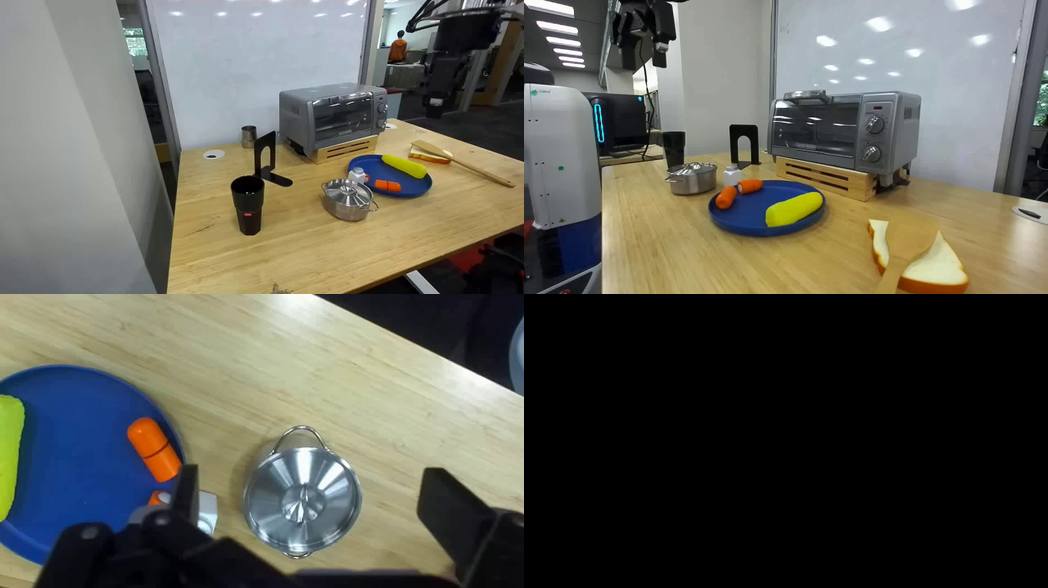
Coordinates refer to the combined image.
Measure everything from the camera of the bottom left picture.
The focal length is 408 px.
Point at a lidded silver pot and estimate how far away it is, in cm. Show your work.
Location: (303, 501)
Endpoints: (259, 539), (341, 457)
Apparent span = √((341 - 259)² + (539 - 457)²) = 116 px
True span ≈ 12.0 cm
Distance = focal length × true span / apparent span = 408 × 12.0 / 116 = 42.2 cm
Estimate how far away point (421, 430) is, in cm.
45.9
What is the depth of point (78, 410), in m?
0.438
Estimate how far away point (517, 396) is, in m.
0.447
